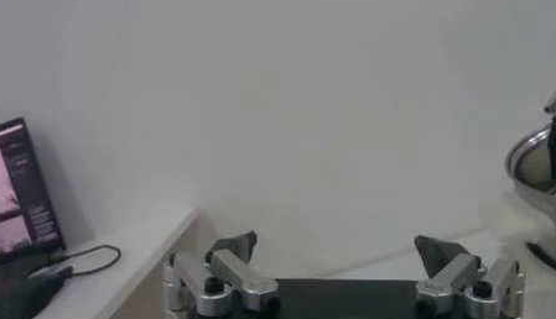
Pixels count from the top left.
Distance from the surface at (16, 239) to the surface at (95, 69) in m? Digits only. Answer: 0.342
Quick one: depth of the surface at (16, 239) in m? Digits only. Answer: 0.795
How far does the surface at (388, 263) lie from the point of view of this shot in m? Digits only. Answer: 0.718
